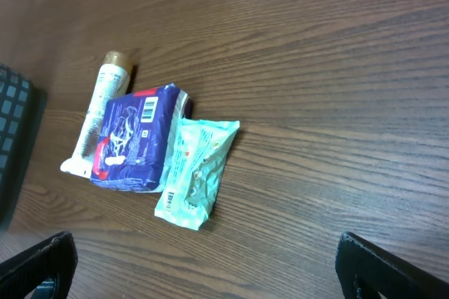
[request] Reading the photo row by row from the top, which of the teal packet @ (204, 138) or the tube @ (115, 70) would you reach first?
[reply] the tube
[request] To shift the view from the tube @ (115, 70) toward the teal packet @ (204, 138), should the camera pan right or left?
[reply] right
[request] If you reflected this image in a mirror held along its bottom edge, would the reflection show the tube @ (115, 70) to the left or right of the teal packet @ (204, 138)?
[reply] left
[request] After applying np.flipud to the image, which would appear higher, the teal packet @ (204, 138) or the tube @ (115, 70)?
[reply] the teal packet
[request] Sweeping your eyes across from the right edge, would the purple bag @ (143, 115) be seen after or before the midpoint?
[reply] after
